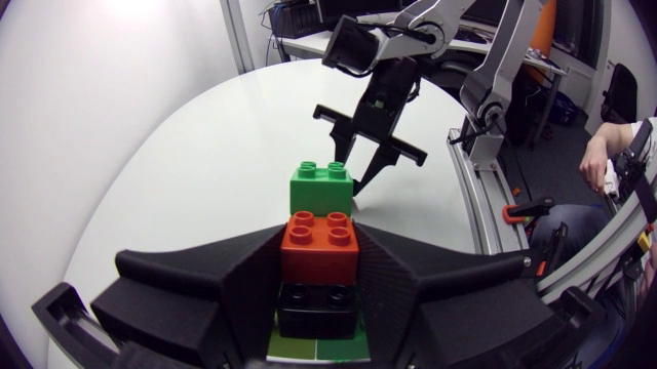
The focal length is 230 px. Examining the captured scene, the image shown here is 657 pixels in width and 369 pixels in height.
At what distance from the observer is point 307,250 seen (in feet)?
0.28

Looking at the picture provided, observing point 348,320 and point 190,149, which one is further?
point 190,149

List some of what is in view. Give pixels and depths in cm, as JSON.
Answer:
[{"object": "red brick", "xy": [319, 231], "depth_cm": 10.1}, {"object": "black brick", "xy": [316, 309], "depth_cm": 7.6}]

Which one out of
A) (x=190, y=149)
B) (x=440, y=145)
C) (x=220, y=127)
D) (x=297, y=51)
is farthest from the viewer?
(x=297, y=51)

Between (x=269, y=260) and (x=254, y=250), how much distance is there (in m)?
0.01

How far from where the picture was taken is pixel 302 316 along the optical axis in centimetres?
7.5

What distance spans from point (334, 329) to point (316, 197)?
6.4 cm

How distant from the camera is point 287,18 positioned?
109.9cm

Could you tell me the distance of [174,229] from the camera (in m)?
0.37

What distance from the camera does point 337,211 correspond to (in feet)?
0.39

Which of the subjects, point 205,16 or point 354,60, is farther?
point 205,16

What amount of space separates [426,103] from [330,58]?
0.41 meters

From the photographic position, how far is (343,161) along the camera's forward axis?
316 millimetres

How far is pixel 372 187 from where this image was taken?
15.12 inches

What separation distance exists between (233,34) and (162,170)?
1.983 feet

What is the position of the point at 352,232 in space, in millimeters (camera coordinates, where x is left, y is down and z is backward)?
(-15, 29, -99)

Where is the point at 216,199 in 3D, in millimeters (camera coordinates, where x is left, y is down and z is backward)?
(191, 61, -407)

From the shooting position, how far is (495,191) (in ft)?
0.95
